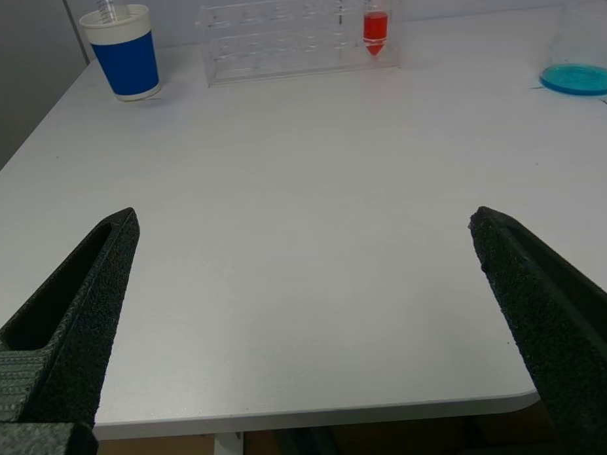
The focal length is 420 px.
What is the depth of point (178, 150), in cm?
42.5
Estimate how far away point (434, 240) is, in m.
0.296
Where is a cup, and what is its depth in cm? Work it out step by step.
Position in the image: (120, 39)
Edges: (97, 59), (153, 48)
Size in the image = √((153 - 97)² + (59 - 48)²) = 57 px
Actual size ≈ 6.6 cm
Distance from the camera = focal length × actual size / size in the image = 420 × 6.6 / 57 = 48.6 cm
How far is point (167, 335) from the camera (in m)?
0.262
